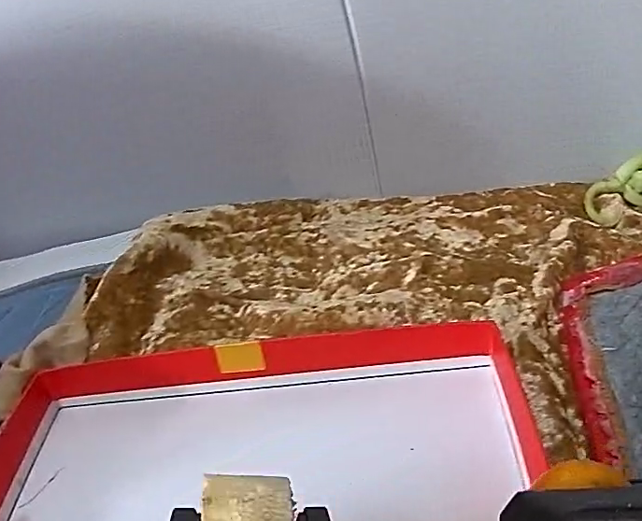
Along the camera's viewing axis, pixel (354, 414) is 27.6 centimeters out.
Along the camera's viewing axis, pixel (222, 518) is 9.5 centimeters out.
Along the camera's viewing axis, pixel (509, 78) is 41.0 centimeters out.
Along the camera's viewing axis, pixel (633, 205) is 41.6 centimeters out.
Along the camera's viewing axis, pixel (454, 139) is 44.0 centimeters out.
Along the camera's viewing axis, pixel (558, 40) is 38.9 centimeters out.
